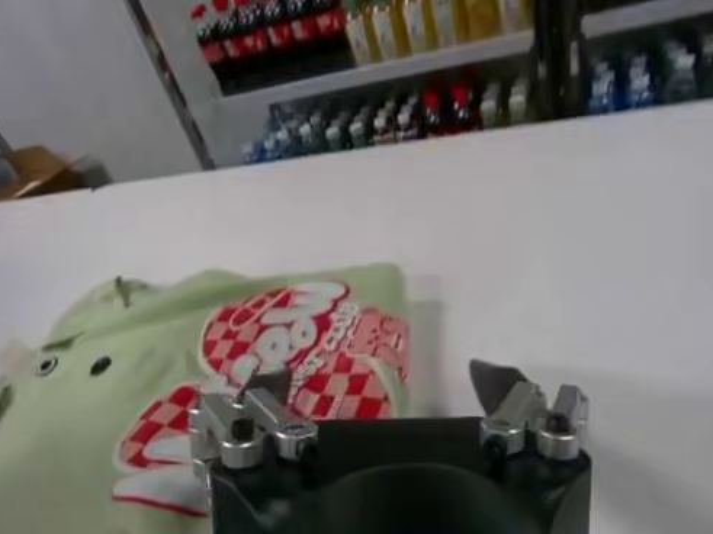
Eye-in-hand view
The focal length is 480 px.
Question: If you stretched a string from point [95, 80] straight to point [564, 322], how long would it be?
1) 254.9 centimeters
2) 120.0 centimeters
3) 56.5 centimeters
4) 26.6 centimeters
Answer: 1)

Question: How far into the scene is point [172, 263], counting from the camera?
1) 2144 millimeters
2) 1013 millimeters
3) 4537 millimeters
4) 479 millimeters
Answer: 4)

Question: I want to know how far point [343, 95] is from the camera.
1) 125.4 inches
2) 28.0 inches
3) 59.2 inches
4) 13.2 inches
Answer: 3)

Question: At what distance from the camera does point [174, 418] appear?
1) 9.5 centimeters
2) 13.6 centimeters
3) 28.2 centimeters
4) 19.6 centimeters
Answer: 3)

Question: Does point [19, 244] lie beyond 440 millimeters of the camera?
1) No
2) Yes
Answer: 2)

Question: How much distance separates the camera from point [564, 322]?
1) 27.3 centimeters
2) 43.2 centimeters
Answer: 1)

